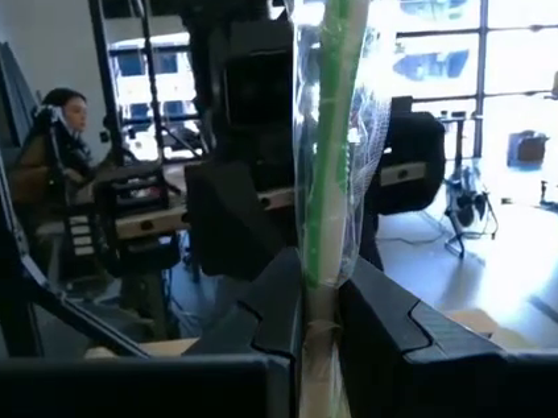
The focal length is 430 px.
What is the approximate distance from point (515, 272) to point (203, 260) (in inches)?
117.93

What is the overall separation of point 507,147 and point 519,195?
693 millimetres

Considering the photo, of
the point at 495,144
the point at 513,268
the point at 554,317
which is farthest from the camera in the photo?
the point at 495,144

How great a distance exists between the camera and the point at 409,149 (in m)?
0.231

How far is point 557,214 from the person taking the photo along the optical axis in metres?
3.644

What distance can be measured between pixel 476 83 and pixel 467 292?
105.16 inches

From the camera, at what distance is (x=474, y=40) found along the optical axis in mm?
4250

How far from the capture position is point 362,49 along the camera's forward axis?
84 millimetres

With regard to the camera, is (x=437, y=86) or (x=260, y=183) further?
(x=437, y=86)

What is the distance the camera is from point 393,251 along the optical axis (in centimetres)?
319.8

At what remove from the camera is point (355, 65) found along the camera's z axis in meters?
0.084

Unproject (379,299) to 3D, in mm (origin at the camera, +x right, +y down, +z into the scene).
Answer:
(18, 16, 77)

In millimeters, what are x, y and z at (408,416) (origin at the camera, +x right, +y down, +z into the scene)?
(19, 30, 62)

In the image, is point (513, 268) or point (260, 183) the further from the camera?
point (513, 268)

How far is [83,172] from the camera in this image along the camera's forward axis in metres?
1.837

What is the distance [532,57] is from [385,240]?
259.0 centimetres

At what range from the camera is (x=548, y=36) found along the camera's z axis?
13.694 feet

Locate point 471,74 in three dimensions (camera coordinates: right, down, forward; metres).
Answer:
(1.967, -1.373, 4.314)

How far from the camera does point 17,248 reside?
0.550 meters

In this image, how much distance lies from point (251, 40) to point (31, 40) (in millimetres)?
3993

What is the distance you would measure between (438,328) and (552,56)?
5.200 m

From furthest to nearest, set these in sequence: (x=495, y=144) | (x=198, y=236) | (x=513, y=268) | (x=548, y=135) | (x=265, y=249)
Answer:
(x=495, y=144)
(x=548, y=135)
(x=513, y=268)
(x=198, y=236)
(x=265, y=249)

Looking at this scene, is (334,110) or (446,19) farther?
(446,19)
